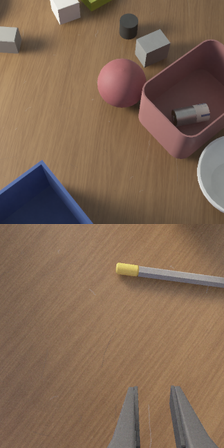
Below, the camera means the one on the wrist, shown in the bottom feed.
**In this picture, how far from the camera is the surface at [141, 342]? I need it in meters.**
0.183

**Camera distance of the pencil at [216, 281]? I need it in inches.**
7.2

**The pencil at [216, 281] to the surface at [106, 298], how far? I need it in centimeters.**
7.3

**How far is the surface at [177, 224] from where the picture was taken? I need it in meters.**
0.196

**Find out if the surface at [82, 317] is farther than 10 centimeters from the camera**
Yes.

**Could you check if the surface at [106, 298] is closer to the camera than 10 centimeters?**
No.

